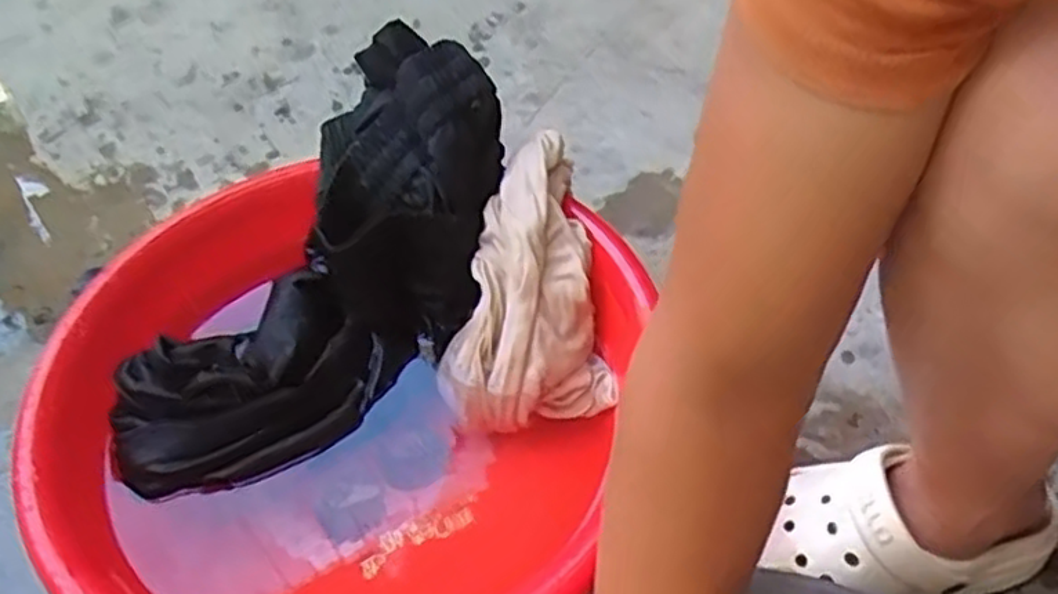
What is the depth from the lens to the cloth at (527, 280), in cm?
56.6
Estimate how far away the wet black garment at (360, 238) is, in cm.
54.9
